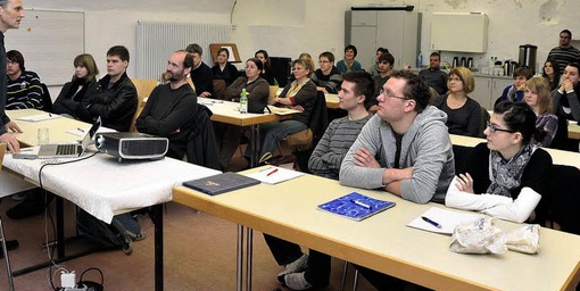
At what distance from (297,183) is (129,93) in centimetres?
243

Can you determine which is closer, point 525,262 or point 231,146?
point 525,262

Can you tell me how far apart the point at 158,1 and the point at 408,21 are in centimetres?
399

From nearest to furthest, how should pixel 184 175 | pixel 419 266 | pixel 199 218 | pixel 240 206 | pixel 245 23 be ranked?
1. pixel 419 266
2. pixel 240 206
3. pixel 184 175
4. pixel 199 218
5. pixel 245 23

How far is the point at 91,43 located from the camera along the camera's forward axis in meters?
8.16

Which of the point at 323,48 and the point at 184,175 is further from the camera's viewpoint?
the point at 323,48

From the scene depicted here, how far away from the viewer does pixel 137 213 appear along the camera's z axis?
457 cm

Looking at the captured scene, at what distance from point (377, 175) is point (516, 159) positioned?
611 millimetres

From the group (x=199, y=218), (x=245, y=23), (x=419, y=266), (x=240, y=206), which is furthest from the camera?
(x=245, y=23)

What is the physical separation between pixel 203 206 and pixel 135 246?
5.11ft

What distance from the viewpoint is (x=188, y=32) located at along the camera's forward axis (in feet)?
30.5

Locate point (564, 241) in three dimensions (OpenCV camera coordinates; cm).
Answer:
(97, 34, 218)

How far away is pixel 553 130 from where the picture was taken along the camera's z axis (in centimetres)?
428

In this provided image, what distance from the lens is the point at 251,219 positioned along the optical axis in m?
2.43

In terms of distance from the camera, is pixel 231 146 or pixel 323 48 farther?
pixel 323 48

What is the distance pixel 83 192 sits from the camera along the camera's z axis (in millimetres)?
2733

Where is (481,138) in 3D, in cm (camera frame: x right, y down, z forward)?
(146, -6, 472)

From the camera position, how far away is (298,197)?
8.77 feet

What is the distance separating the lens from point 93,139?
11.8 feet

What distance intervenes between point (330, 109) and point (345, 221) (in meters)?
4.65

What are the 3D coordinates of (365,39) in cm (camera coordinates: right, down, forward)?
(128, -180, 1052)

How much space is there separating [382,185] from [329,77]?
559cm

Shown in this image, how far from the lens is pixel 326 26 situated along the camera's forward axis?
10.9 m
